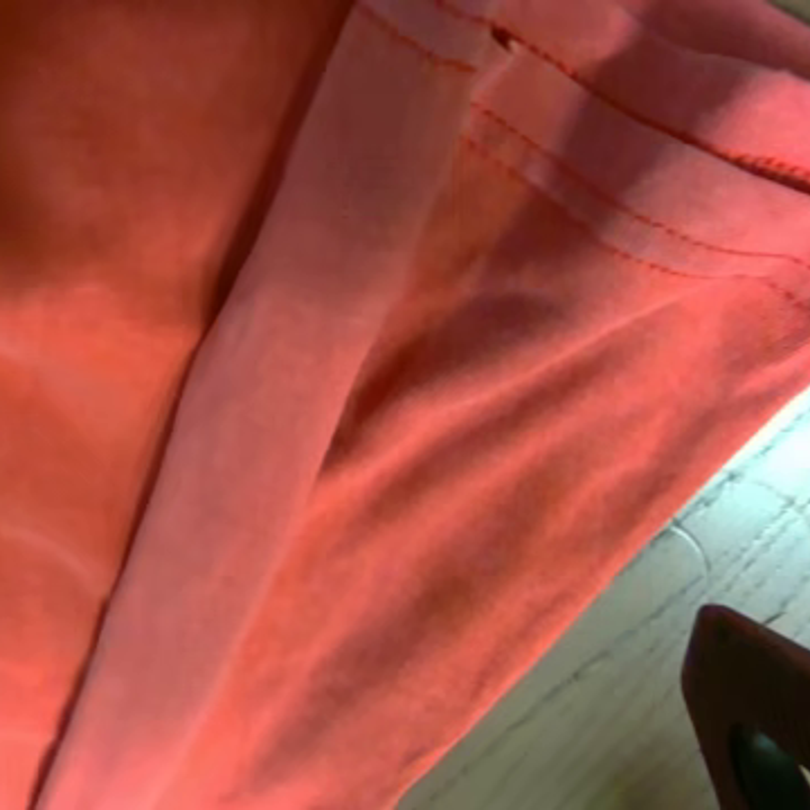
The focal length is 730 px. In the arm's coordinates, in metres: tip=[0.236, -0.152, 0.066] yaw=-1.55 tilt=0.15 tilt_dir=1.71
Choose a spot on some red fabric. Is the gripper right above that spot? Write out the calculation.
Red fabric: pixel (183, 358)
Where the gripper would land: (371, 414)
Offset right in the image ≈ -0.043 m
Offset up in the image ≈ 0.011 m
Image right, in the arm's axes = (cos(yaw), sin(yaw)) = (cos(-1.55), sin(-1.55)) = (0.021, -1.000)
Image up, in the arm's axes = (-sin(yaw), cos(yaw)) = (1.000, 0.021)
Move = offset right × image right + offset up × image up = -0.043 × (0.021, -1.000) + 0.011 × (1.000, 0.021) = (0.010, 0.043) m
New position = tip + move = (0.236, -0.152) + (0.010, 0.043) = (0.246, -0.109) m
Length of the move = √(0.010² + 0.043²) = 0.044 m
Lined up (within 0.02 m)? 0.044 ≥ 0.02, so no
